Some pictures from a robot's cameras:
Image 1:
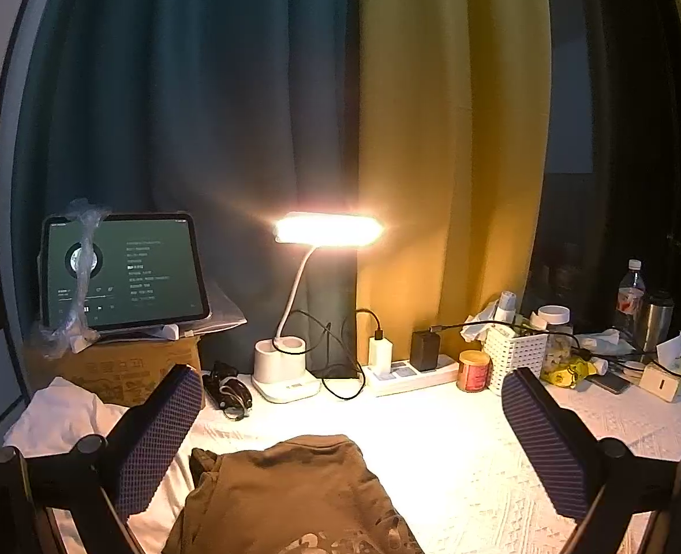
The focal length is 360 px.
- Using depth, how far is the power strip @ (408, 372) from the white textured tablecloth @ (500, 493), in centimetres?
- ~30 centimetres
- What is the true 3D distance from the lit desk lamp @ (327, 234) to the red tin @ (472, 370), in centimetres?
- ~35 centimetres
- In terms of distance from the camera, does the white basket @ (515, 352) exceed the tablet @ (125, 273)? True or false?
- true
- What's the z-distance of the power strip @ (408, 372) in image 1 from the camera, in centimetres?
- ~61 centimetres
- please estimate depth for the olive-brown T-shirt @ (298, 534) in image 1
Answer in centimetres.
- ~28 centimetres
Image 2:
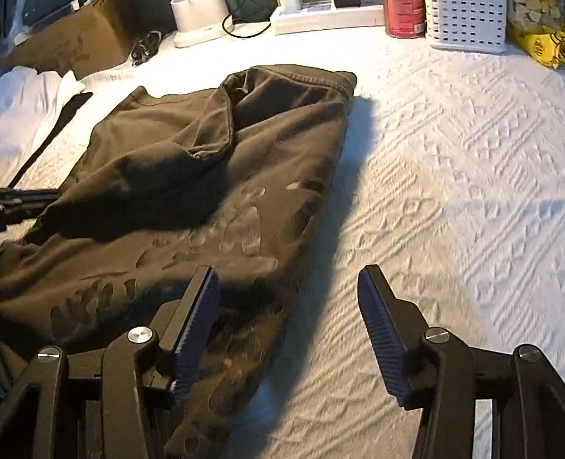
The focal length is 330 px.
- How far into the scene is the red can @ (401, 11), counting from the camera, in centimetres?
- ~30 centimetres
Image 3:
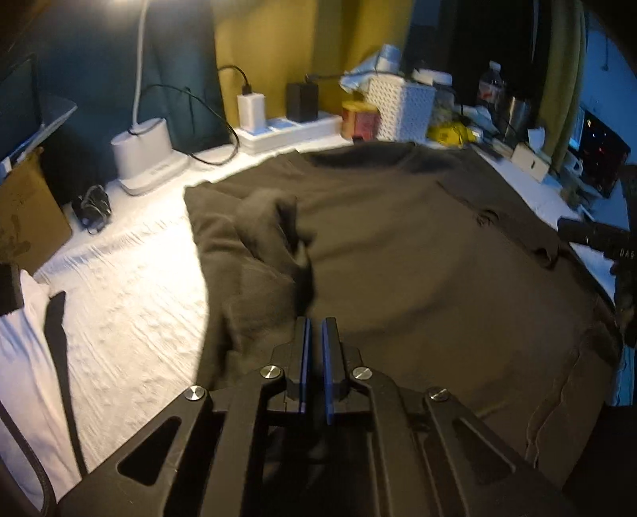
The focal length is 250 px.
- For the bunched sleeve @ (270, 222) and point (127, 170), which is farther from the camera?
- point (127, 170)
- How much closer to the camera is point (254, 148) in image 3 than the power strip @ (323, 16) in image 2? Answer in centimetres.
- 6 centimetres
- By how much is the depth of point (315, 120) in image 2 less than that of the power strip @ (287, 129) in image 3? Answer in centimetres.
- 11 centimetres
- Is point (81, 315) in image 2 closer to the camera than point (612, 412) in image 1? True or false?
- true
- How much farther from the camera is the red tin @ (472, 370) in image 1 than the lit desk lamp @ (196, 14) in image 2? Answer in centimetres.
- 13 centimetres
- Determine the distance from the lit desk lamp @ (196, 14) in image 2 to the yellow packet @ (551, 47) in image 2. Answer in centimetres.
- ~52 centimetres
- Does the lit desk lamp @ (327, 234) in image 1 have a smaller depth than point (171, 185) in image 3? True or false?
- false
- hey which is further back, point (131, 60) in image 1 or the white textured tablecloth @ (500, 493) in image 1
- point (131, 60) in image 1
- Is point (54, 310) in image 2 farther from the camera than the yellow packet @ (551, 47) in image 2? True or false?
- false
